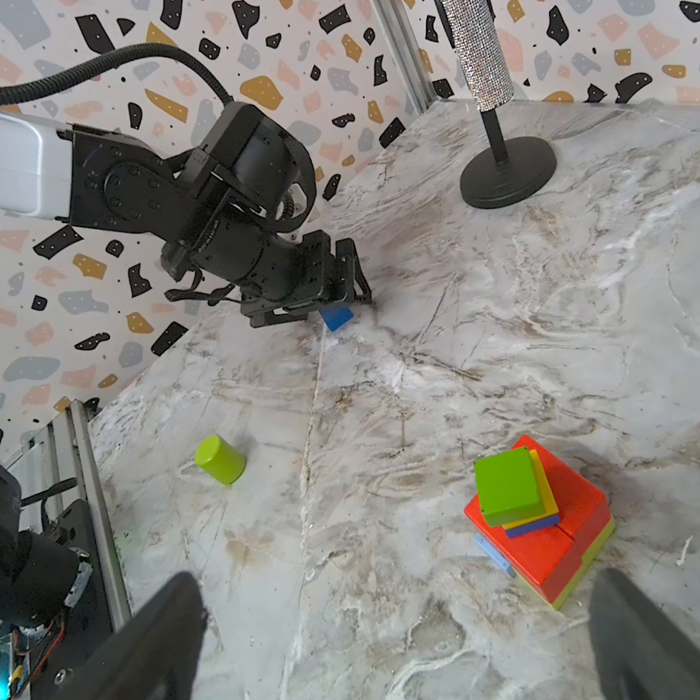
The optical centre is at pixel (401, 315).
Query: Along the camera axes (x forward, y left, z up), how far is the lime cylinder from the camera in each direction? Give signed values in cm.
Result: (44.0, 16.2, -12.0)
